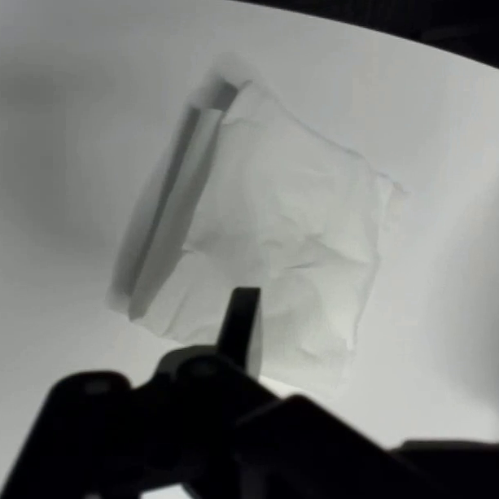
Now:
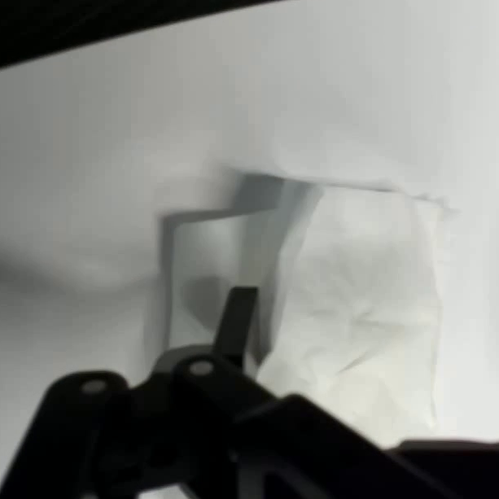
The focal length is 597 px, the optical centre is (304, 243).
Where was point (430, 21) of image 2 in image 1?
[432, 74]
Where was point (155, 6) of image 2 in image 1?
hidden
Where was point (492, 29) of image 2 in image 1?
[478, 99]
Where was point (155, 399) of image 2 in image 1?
on the gripper
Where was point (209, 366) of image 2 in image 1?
on the gripper
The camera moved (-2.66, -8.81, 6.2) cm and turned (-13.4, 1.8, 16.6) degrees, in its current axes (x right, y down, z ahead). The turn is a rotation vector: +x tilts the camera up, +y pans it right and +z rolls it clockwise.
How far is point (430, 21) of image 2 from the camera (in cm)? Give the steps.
Match in image 1: (432, 74)
Lens distortion: small
Corrected for the turn = (432, 74) rotated by (13.4, -1.8, -16.6) degrees = (345, -119)
Disparity in y = -119 - 21 = -140 px
Pixels from centre = -119 - 243 = -362 px
Depth = (focal length * move down - pixels from centre * move ahead) / disparity = (597 * (-8.81) - (-362) * 6.2) / (-140) = (-5259.57 - (-2244.4)) / (-140) = -3015.17 / (-140) = 21.5 cm
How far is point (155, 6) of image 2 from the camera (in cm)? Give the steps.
Match in image 1: hidden, so can't triangulate
Estimated depth: about 87.5 cm
